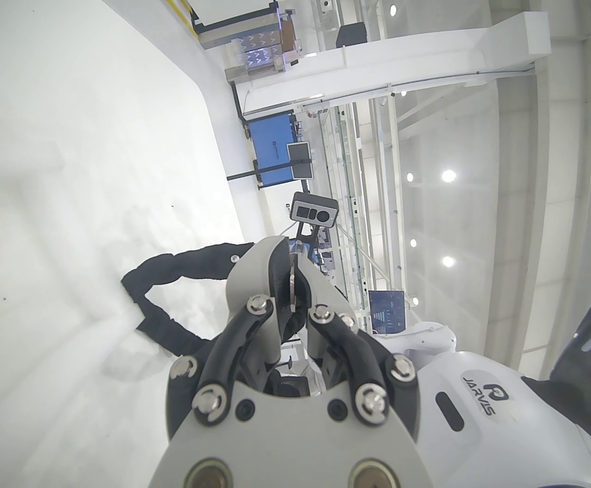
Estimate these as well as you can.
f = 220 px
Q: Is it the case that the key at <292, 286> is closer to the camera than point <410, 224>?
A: Yes
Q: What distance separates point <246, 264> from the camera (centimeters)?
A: Close to 10.9 centimeters.
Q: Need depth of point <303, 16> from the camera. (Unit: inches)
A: It's roughly 150.5 inches from the lens.
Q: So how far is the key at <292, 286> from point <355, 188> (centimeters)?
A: It's about 554.5 centimeters.
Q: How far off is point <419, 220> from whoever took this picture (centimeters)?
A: Estimated at 473.4 centimeters.
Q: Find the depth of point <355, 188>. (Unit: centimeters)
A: Maybe 522.3 centimeters.
